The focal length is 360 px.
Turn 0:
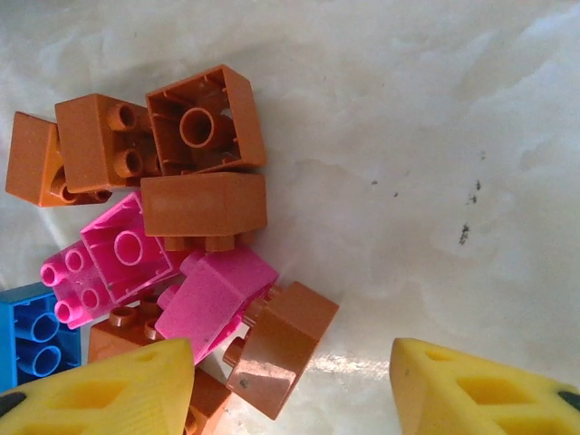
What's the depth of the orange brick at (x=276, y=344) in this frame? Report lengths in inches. 4.4
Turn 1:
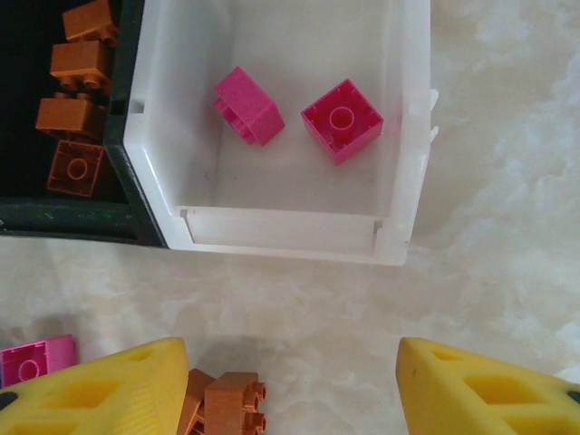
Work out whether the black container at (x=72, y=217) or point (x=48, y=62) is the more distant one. point (x=48, y=62)
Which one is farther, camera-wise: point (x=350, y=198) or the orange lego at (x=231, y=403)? point (x=350, y=198)
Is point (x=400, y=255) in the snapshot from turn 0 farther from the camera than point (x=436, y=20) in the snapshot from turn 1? no
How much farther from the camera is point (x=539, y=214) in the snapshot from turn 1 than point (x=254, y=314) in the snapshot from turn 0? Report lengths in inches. 2.9
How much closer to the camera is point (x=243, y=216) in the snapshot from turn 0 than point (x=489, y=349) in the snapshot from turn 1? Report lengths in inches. 2.5
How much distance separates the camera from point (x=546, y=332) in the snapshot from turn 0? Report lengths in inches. 4.4
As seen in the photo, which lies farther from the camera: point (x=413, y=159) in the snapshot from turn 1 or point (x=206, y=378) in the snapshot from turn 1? point (x=206, y=378) in the snapshot from turn 1
